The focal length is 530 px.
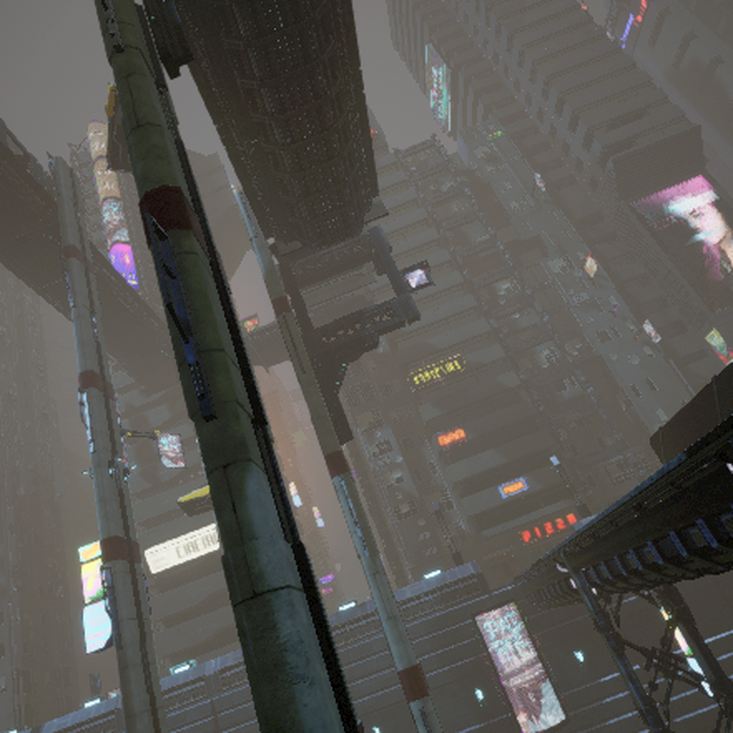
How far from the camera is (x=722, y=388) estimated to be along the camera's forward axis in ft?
56.4

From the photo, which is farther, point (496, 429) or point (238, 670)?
point (496, 429)

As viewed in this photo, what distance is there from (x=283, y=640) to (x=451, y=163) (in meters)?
61.8

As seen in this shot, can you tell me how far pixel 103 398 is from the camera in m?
27.1

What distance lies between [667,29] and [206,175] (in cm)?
6853

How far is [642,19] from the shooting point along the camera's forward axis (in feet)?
279

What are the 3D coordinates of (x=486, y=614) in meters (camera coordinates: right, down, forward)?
(7.04, 14.75, 30.97)

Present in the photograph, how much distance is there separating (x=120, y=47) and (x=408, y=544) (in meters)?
40.0

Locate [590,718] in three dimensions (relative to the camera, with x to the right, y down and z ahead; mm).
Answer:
(12020, 19005, 27986)

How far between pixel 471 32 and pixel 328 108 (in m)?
67.9

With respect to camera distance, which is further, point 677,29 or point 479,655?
point 677,29

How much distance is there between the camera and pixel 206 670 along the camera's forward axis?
105 ft

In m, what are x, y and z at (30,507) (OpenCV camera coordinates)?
(-39.37, 16.63, 59.51)

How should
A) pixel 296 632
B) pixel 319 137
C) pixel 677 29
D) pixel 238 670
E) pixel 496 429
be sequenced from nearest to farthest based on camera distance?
pixel 296 632, pixel 319 137, pixel 238 670, pixel 496 429, pixel 677 29

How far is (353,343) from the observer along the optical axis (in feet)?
88.2

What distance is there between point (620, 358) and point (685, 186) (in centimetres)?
2392

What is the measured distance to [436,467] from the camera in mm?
48145

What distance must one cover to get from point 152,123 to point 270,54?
8.54 m

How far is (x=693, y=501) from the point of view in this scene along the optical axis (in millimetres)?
9851

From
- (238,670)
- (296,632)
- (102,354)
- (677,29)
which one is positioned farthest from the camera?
(677,29)

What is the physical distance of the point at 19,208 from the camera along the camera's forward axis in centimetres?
3240

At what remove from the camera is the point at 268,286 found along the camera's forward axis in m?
28.1
